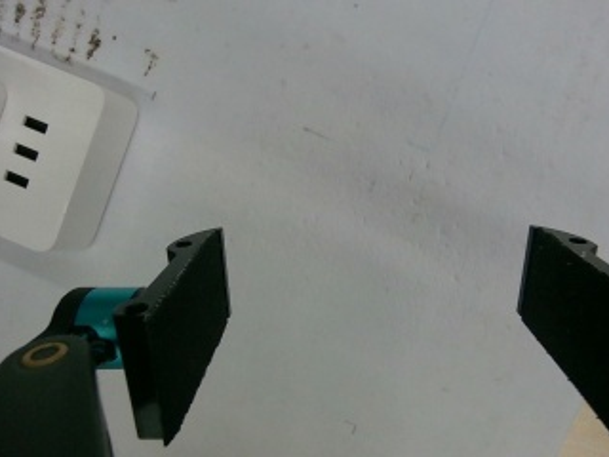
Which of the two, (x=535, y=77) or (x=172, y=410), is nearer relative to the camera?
(x=172, y=410)

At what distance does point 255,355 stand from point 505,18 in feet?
0.694

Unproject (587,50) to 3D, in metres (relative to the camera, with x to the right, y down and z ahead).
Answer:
(0.137, -0.086, 0.190)

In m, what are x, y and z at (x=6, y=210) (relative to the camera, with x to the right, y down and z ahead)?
(-0.142, -0.009, 0.205)

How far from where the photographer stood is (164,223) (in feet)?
0.739

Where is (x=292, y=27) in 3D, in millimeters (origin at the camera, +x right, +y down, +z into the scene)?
(-6, -103, 212)

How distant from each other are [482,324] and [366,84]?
5.28 inches

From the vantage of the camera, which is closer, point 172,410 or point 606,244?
point 172,410

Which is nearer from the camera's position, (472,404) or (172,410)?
(172,410)

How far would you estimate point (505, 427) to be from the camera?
0.660 ft

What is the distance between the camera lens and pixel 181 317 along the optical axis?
0.080 meters

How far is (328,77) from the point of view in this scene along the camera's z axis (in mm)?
210

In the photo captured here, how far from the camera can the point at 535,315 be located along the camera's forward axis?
0.101 m

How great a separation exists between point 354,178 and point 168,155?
0.327ft

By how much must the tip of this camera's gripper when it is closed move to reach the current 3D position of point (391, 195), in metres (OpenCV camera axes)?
(0.028, -0.025, 0.095)

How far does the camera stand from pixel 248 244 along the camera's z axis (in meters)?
0.218

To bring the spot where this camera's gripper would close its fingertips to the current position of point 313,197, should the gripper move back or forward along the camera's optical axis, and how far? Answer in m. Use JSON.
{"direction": "forward", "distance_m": 0.101}

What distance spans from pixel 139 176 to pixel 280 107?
8.4cm

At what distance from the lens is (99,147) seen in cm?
20.6

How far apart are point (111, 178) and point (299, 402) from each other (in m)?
0.154

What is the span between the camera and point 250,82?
216 mm

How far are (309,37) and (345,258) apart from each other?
114 millimetres

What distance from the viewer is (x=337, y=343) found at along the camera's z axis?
8.38 inches

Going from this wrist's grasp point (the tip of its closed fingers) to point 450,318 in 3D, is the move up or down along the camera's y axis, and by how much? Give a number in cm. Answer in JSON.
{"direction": "down", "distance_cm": 3.7}

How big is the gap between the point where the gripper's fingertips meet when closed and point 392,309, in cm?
10.6
